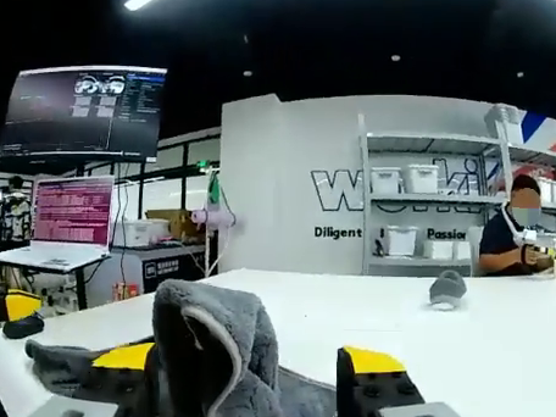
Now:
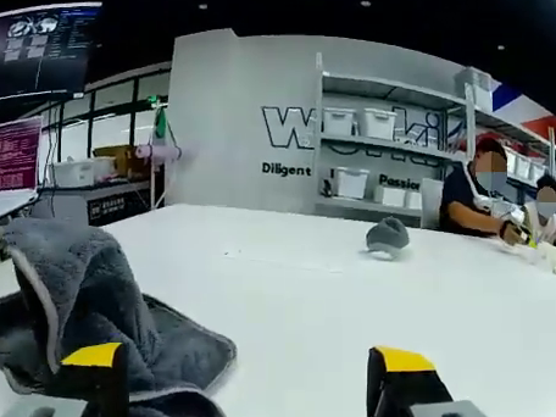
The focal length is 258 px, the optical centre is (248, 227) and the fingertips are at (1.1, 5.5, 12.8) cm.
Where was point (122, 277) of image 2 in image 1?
[269, 335]
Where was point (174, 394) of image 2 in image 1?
out of view
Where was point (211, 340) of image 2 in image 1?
[319, 389]
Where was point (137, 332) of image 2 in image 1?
[273, 384]
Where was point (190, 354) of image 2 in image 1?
[306, 402]
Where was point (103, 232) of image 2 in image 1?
[254, 296]
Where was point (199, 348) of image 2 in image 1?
[311, 396]
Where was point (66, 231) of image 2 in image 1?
[232, 294]
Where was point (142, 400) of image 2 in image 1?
out of view
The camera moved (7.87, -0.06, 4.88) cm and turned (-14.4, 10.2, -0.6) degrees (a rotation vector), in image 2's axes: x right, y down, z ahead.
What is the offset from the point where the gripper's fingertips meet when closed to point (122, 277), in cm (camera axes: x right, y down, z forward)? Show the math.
Same point in image 1: (269, 335)
Lens distortion: too large to triangulate
Depth by eye: about 18.9 cm
Right of the camera: about -10.2 cm
Down from the camera: about 4.0 cm
From the fingertips = (right, down, depth) - fingertips = (-10.2, 4.0, 18.9) - (1.1, 5.5, 12.8) = (-11.3, -1.5, 6.1) cm
Between the fingers? no
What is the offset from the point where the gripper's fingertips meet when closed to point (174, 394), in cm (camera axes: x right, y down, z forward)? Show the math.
Same point in image 1: out of view, so can't triangulate
Depth by eye: about 17.1 cm
Right of the camera: about -6.0 cm
Down from the camera: about 13.5 cm
From the fingertips = (right, down, depth) - fingertips = (-6.0, 13.5, 17.1) - (1.1, 5.5, 12.8) = (-7.1, 8.0, 4.3) cm
Between the fingers? no
